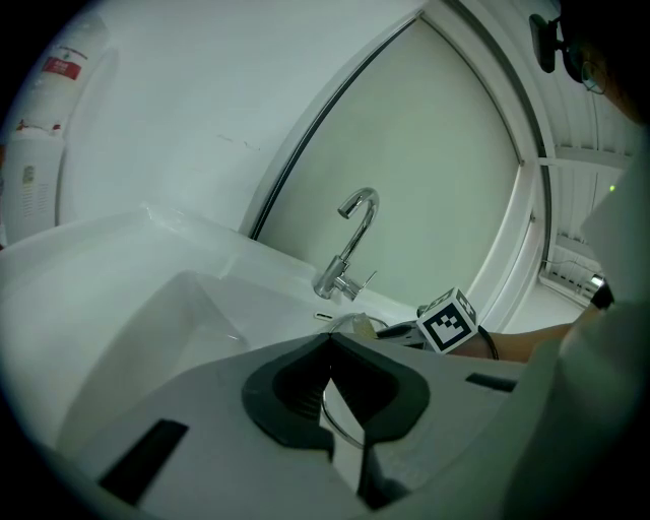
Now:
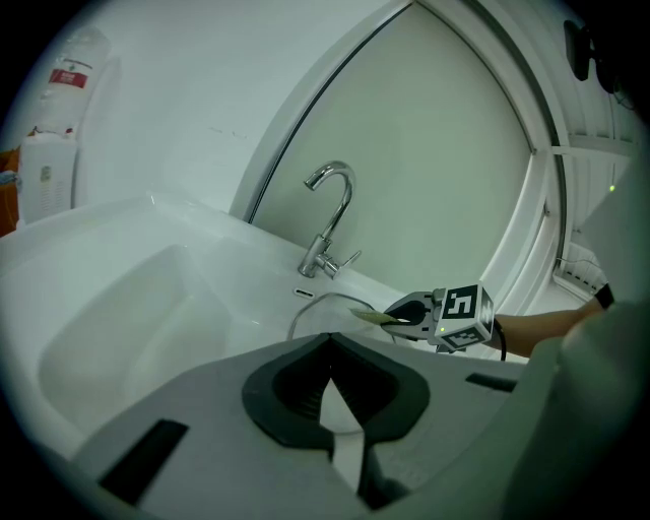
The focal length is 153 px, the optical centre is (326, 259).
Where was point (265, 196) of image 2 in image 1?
[272, 211]
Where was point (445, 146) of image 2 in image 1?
[444, 163]
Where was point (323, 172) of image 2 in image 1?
[356, 200]
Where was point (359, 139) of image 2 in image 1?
[367, 156]
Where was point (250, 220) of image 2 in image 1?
[255, 236]
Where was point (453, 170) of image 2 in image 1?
[451, 186]
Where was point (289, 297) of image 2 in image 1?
[310, 320]
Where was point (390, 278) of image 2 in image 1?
[393, 291]
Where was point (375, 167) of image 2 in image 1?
[382, 184]
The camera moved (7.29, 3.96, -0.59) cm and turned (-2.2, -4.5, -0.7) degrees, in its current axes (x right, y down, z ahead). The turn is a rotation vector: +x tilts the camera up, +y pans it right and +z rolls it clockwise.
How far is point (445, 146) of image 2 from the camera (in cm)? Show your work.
Match in image 1: (444, 163)
Lens distortion: too large to triangulate
Depth by eye ≈ 49.5 cm
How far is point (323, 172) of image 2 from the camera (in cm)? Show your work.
Match in image 1: (356, 200)
Lens distortion: too large to triangulate
Depth by eye ≈ 23.2 cm
